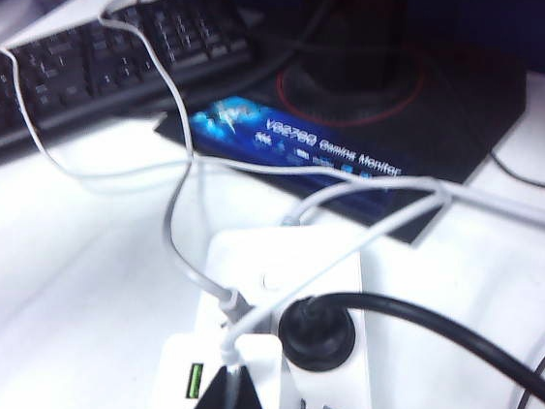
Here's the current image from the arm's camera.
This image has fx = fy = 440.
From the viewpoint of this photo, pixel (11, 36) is 22.7 in away.
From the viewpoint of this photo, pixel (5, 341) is 11.5 in away.
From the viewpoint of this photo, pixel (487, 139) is 12.8 in away.
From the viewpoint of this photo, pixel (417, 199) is 11.9 in away.
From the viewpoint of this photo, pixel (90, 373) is 10.5 in away.
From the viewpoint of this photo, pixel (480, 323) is 9.8 in away.
